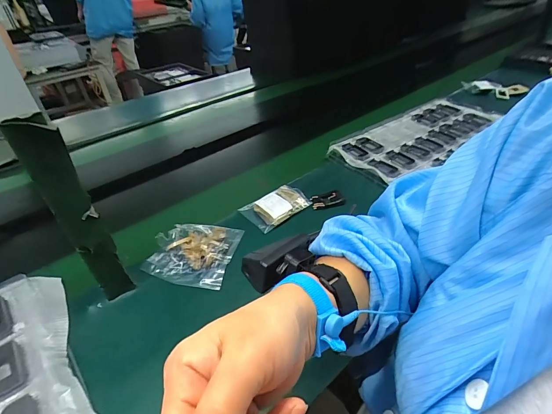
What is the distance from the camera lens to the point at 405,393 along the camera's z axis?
10.06 inches

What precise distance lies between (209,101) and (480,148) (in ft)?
3.706

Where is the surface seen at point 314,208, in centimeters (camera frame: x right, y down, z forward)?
(8.1, 0.4, 66.8)

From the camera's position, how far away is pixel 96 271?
468mm

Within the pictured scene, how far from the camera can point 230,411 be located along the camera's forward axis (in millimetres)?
144

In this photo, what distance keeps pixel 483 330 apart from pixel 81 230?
457 millimetres

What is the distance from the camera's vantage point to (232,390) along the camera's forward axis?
150mm

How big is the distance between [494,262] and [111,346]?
0.486 metres

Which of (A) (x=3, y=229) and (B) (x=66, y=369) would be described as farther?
(A) (x=3, y=229)

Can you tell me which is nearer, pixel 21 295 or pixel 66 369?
pixel 66 369

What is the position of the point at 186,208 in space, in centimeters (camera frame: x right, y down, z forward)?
(-20.8, 0.3, 73.7)

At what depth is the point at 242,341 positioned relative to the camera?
17.3cm

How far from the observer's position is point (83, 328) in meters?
0.474

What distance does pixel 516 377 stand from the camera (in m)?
0.189

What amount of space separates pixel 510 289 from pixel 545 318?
1.22 inches

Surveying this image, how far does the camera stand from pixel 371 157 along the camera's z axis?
78.0 centimetres

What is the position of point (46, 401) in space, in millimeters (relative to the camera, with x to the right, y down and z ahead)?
(-270, 229, 375)

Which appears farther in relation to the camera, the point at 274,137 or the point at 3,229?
the point at 274,137

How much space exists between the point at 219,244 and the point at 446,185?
0.406 m

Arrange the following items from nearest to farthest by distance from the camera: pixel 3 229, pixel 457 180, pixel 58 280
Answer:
pixel 457 180 → pixel 58 280 → pixel 3 229

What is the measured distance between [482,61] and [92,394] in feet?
6.050

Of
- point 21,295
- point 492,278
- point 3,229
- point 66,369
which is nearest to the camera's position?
point 492,278

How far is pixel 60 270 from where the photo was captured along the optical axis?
560mm
